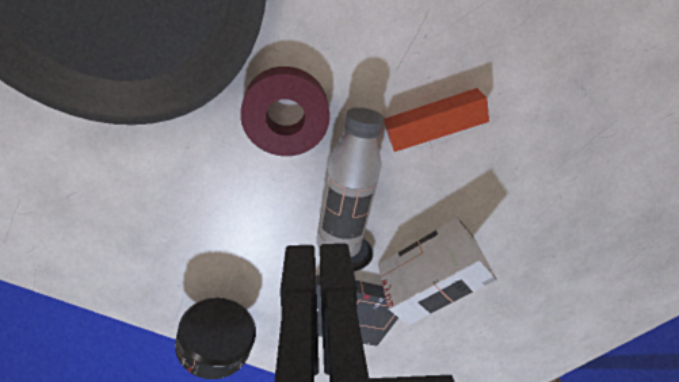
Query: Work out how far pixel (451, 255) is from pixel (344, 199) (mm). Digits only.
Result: 133
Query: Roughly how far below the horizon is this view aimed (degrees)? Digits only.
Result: 53
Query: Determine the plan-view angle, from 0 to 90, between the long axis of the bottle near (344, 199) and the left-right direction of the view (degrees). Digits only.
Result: 81
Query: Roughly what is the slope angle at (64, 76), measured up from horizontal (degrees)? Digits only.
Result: 24
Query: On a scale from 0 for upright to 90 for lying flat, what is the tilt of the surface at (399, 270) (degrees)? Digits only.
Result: 0
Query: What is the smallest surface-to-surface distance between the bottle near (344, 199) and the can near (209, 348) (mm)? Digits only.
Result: 139
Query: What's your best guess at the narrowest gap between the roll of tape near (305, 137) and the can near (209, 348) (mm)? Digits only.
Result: 217
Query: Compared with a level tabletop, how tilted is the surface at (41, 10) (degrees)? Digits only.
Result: 0
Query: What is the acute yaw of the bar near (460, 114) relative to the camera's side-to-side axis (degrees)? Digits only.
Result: 18
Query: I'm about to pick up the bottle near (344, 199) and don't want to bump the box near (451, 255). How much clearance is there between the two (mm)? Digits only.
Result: 60
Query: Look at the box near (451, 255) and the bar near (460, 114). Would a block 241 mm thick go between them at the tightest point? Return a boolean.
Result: false
